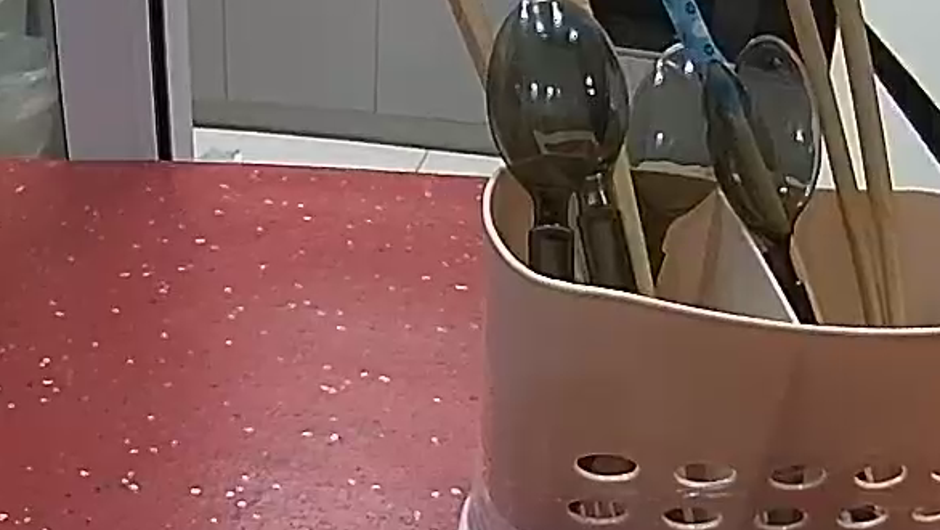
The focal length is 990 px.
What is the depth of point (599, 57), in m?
0.255
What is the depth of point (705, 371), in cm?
21.3
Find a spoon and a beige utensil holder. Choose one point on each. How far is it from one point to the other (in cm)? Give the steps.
Spoon: pixel (552, 71), depth ≈ 25.2 cm
Beige utensil holder: pixel (705, 477), depth ≈ 23.4 cm
Difference in the image plane ≈ 11.0 cm
Depth difference = 25.2 - 23.4 = 1.8 cm
Total distance = sqrt(difference in the image plane^2 + depth difference^2) = sqrt(11.0^2 + 1.8^2) = 11.1 cm
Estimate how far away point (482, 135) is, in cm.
205.8
